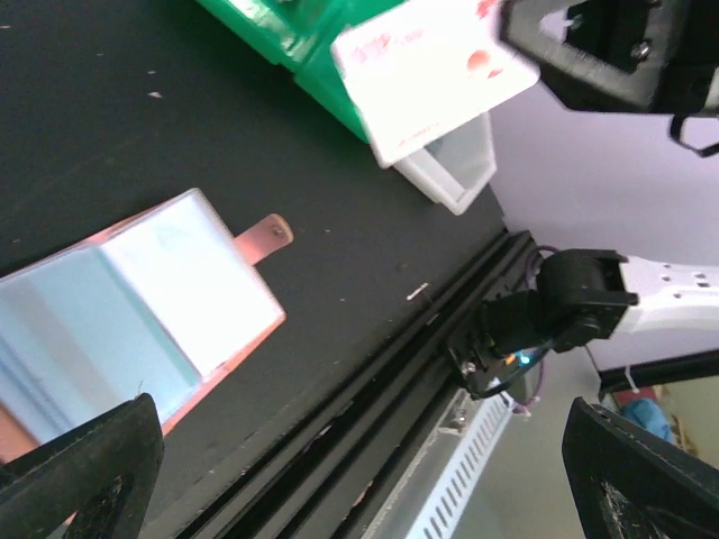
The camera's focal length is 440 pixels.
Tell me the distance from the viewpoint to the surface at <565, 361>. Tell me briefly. About 0.667 m from the camera.
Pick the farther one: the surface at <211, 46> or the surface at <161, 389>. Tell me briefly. The surface at <211, 46>.
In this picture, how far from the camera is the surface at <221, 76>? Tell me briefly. About 0.340 m.
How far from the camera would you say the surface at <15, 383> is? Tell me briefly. 0.176 m, roughly.
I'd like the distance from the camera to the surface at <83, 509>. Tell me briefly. Approximately 0.079 m.
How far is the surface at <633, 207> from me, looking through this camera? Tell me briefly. Looks like 0.661 m.
